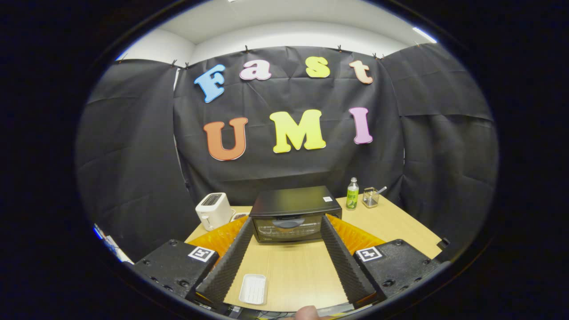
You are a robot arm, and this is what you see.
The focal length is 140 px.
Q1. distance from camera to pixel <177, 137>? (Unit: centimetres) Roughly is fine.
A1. Maybe 81cm.

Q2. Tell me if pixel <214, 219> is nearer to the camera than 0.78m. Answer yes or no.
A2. yes

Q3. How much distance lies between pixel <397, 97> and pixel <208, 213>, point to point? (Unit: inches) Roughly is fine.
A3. ~58in

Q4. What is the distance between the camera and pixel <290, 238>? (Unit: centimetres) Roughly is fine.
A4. The camera is 48cm from pixel <290, 238>.

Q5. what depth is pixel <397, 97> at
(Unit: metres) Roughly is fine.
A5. Roughly 0.74m.

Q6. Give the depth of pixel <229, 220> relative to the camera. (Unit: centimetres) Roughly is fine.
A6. Approximately 66cm.

